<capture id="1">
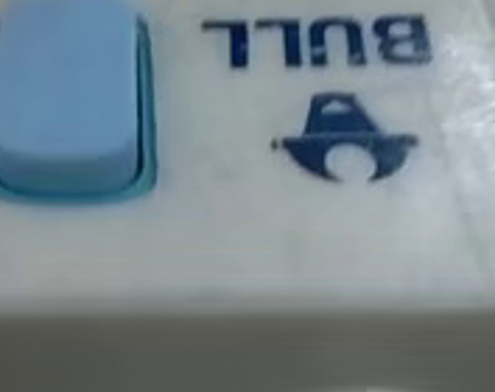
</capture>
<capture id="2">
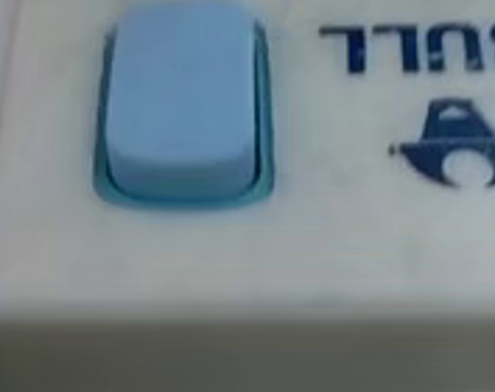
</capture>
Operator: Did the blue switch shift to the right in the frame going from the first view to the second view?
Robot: yes
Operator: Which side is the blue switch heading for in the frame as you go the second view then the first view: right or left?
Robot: left
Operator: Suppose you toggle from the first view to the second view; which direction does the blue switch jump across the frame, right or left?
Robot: right
